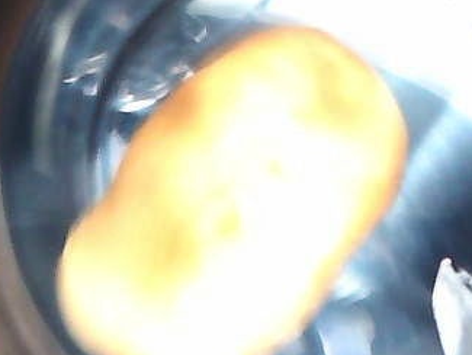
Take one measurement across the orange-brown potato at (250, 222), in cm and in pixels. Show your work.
Physical span ~ 5.4 cm
Edge pixels: (131, 140), (336, 281)
Apparent span = sqrt((336 - 131)**2 + (281 - 140)**2) = 249 px
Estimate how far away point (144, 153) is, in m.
0.140
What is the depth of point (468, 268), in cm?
18.2
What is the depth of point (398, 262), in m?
0.181
